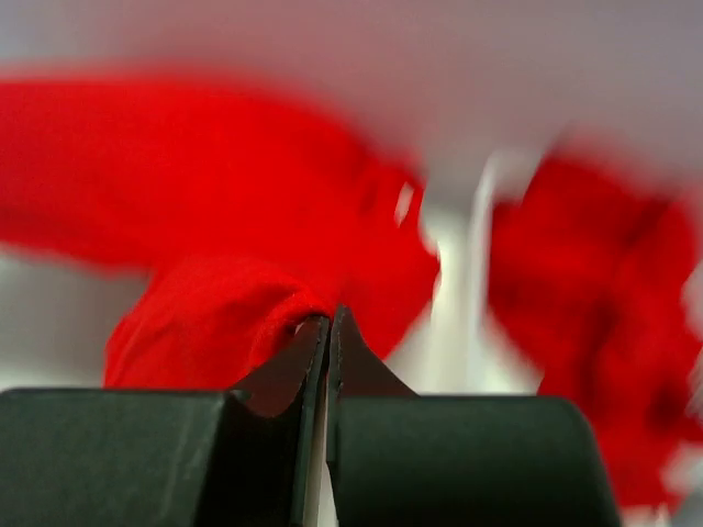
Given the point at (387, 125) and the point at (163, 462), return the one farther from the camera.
the point at (387, 125)
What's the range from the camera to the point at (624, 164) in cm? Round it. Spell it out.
fifty-three centimetres
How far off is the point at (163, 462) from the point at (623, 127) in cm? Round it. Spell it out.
fifty-nine centimetres
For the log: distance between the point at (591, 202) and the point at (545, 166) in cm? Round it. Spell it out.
seven centimetres
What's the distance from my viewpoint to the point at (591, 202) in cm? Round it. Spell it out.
fifty-four centimetres
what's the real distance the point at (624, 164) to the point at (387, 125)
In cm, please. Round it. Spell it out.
thirty centimetres
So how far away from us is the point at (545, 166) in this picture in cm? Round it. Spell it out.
fifty-five centimetres
